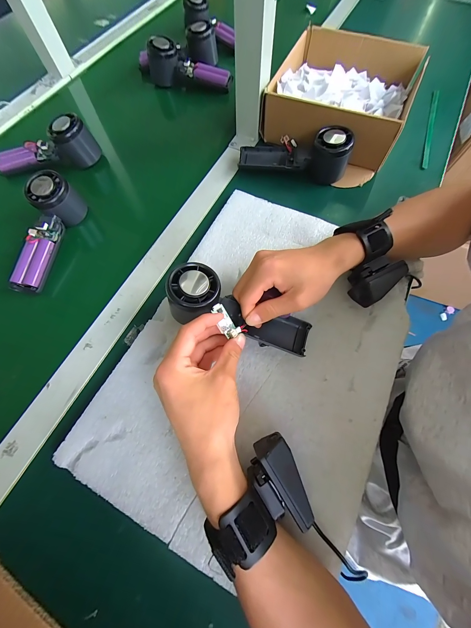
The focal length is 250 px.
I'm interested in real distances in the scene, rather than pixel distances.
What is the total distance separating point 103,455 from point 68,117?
472mm

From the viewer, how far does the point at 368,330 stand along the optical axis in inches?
11.25

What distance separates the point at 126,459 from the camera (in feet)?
0.79

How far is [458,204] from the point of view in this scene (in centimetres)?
27.6

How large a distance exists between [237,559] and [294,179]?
44.5 cm

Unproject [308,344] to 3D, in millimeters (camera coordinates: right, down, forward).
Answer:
(86, 36, 288)

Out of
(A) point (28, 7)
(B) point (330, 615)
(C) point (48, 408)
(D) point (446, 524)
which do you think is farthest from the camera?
(A) point (28, 7)

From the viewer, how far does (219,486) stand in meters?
0.18

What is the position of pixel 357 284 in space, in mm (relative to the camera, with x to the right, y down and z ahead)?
(140, -33, 281)

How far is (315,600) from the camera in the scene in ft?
0.56

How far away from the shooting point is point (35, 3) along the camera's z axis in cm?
42.7

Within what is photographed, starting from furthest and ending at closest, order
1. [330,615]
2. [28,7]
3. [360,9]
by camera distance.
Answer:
[360,9]
[28,7]
[330,615]

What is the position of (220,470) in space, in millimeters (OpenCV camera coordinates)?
(-11, 116, 181)

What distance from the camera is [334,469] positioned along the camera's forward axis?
23.8 centimetres

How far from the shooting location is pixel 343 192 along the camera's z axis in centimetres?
38.5

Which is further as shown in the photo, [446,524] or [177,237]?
[177,237]

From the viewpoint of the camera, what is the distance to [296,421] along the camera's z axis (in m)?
0.26

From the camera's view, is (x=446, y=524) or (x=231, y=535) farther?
(x=446, y=524)

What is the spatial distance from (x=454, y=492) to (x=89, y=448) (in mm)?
323

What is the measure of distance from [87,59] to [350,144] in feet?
2.04

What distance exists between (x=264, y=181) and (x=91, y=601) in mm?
529

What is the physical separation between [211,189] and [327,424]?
1.196ft
